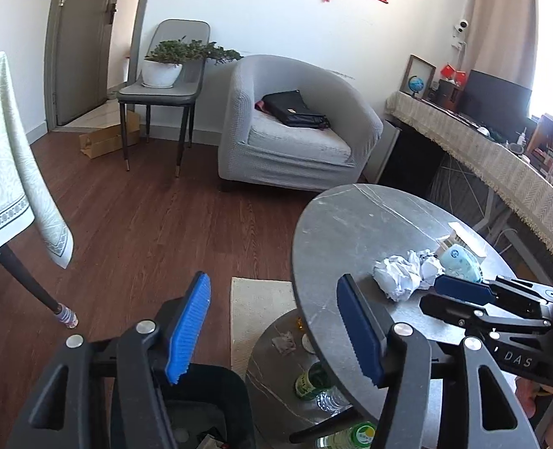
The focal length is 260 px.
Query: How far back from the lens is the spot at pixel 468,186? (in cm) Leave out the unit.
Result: 134.8
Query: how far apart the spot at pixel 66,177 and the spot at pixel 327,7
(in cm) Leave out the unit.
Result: 182.0
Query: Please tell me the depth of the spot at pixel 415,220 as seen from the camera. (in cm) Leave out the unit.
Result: 41.3
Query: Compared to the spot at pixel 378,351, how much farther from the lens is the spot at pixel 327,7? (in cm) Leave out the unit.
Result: 105.9
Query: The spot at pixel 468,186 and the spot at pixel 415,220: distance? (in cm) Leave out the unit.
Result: 140.8
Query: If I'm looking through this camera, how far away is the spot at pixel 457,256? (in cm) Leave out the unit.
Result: 26.5
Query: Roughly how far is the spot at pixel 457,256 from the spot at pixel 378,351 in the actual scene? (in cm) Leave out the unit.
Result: 27.5
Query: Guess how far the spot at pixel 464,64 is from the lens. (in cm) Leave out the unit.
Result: 124.0
